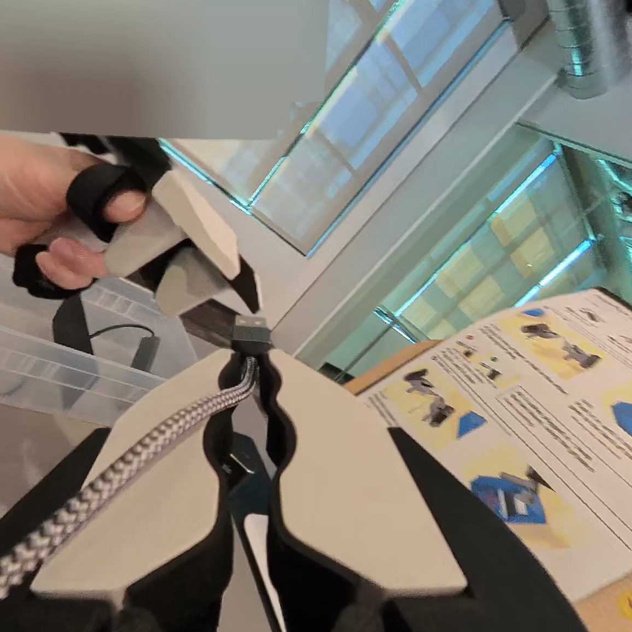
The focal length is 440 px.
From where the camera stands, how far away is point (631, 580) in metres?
0.364

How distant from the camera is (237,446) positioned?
67.9cm

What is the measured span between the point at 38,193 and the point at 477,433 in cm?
44.6

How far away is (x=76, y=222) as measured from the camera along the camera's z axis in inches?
9.39

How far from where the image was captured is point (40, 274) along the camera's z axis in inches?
9.35

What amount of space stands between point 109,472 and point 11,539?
18 mm

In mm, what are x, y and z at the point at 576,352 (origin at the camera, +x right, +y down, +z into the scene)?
(278, 47, 527)

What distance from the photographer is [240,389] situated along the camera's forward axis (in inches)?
4.38

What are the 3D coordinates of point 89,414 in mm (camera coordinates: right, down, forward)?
(-268, 116, 473)

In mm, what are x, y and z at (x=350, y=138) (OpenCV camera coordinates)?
(206, -1241, 3455)

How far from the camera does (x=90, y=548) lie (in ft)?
0.200

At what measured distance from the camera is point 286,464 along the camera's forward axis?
0.083 m

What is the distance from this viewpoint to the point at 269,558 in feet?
0.244

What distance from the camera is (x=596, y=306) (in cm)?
60.9
